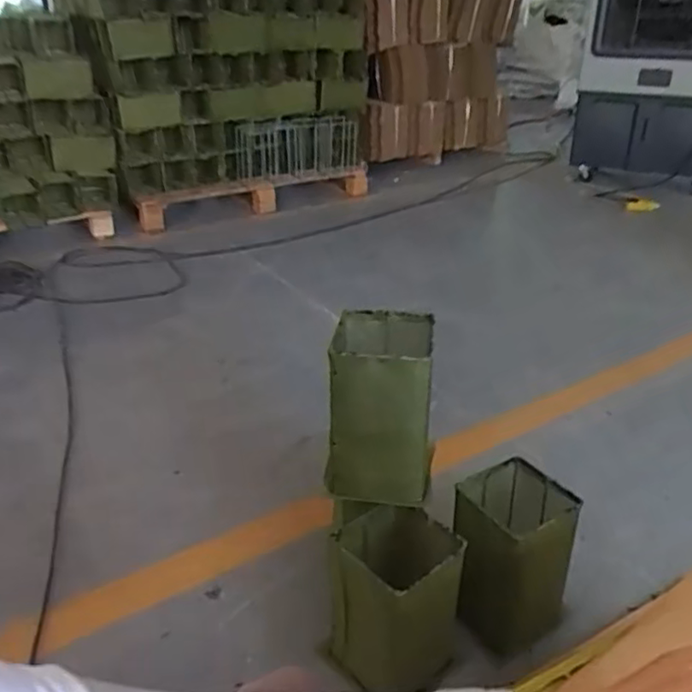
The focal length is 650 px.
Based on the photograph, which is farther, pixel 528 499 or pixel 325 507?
pixel 325 507

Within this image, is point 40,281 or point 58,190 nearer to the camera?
point 40,281

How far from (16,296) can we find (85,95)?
3.036ft

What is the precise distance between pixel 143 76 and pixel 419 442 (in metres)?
2.271

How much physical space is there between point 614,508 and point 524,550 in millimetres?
460

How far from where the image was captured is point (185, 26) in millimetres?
2627

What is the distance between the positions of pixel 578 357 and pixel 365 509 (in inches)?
45.74

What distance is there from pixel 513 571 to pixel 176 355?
3.935 feet

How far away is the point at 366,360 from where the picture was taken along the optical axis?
0.873m

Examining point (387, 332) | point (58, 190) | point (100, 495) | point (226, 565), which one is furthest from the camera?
point (58, 190)

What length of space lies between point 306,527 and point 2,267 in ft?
5.558

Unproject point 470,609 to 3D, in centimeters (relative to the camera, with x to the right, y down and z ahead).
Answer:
(19.1, 40.5, 99.8)

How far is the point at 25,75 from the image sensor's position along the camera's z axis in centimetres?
243.0

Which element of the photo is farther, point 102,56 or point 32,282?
point 102,56

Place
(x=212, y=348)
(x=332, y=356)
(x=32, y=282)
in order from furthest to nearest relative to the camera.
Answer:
(x=32, y=282) > (x=212, y=348) > (x=332, y=356)

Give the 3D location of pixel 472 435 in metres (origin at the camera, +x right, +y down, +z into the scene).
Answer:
(0.304, 0.215, 1.569)

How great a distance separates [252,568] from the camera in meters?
1.166

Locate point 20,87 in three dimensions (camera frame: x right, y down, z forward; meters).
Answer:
(-1.231, -0.976, 2.457)

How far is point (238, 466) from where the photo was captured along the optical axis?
153.9cm

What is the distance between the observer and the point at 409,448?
3.156 ft

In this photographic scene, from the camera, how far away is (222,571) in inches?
46.55

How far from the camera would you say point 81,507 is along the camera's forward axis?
141.9 centimetres

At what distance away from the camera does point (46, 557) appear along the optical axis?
1.270 m
